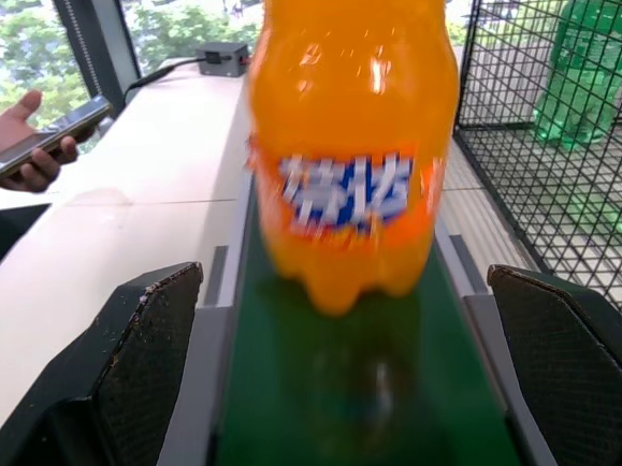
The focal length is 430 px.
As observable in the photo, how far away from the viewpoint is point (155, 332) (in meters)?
0.073

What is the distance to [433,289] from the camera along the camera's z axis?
5.94 inches

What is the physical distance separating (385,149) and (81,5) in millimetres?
861

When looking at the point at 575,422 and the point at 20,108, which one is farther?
the point at 20,108

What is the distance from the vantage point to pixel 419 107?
112 millimetres

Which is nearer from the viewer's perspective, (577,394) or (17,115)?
(577,394)

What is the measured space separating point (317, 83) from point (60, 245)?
0.871 ft

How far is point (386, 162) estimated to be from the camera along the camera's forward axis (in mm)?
116

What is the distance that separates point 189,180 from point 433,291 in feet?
0.857

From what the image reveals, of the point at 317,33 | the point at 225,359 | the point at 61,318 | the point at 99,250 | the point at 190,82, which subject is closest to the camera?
the point at 317,33

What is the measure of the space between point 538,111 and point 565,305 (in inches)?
14.01

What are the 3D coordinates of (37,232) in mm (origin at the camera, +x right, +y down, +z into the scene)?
(-206, 0, 314)

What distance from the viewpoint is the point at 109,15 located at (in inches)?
31.74

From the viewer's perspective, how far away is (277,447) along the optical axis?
4.37 inches

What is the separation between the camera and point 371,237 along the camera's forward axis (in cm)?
13.0

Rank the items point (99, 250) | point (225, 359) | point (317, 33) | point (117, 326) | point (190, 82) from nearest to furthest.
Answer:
point (117, 326) < point (317, 33) < point (225, 359) < point (99, 250) < point (190, 82)

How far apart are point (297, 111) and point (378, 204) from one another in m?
0.035

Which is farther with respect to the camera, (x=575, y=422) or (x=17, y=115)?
(x=17, y=115)

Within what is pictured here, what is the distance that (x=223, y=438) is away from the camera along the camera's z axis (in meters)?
0.112

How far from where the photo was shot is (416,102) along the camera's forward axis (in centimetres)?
11.2

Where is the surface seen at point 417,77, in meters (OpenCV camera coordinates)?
(0.027, -0.040, 0.110)

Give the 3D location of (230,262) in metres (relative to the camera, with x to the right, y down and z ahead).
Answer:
(-0.032, 0.012, 0.166)

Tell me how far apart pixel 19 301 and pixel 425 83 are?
0.267 meters
